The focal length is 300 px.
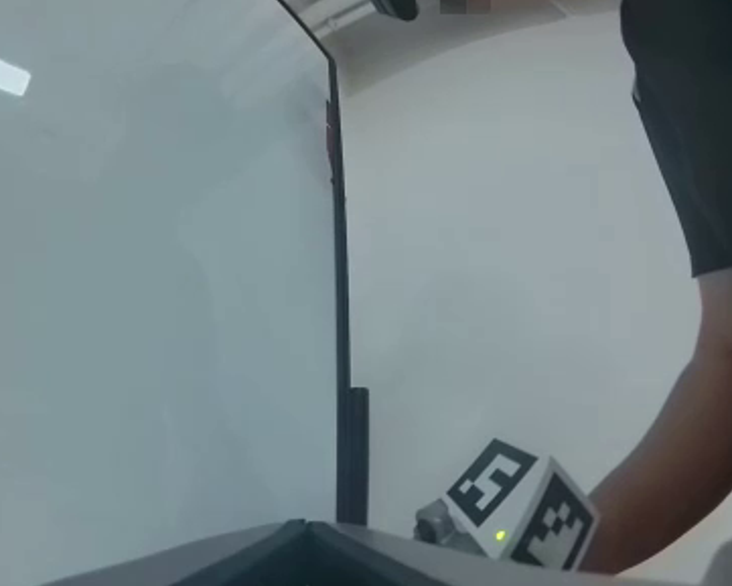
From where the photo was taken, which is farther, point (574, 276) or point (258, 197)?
point (574, 276)

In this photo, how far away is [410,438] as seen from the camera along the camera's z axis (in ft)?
2.445

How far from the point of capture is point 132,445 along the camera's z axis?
0.339 feet

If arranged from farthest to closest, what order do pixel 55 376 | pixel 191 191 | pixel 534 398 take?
pixel 534 398
pixel 191 191
pixel 55 376

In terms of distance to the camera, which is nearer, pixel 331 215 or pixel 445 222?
pixel 331 215

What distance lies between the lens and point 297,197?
0.973ft

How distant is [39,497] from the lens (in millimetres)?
58

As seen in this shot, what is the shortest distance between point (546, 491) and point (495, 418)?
63.4cm

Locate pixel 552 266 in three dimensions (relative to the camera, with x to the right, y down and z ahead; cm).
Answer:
(47.8, -8.3, 77.1)

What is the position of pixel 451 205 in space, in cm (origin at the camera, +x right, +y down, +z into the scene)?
(26.0, -26.9, 96.3)

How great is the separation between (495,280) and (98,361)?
85.5 centimetres

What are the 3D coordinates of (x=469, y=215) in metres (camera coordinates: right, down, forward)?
(0.303, -0.231, 0.924)

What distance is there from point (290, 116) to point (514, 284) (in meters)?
0.676

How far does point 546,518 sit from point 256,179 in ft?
0.986

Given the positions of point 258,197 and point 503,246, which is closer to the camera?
point 258,197

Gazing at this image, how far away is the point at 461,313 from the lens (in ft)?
2.707

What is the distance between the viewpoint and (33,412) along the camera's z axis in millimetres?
70

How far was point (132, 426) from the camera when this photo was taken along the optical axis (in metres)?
0.107

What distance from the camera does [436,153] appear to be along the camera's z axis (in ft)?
3.488

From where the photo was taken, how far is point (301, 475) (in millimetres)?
201

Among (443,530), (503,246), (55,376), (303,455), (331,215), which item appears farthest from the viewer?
(503,246)

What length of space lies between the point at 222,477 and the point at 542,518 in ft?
0.576

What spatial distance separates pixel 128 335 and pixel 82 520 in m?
0.089
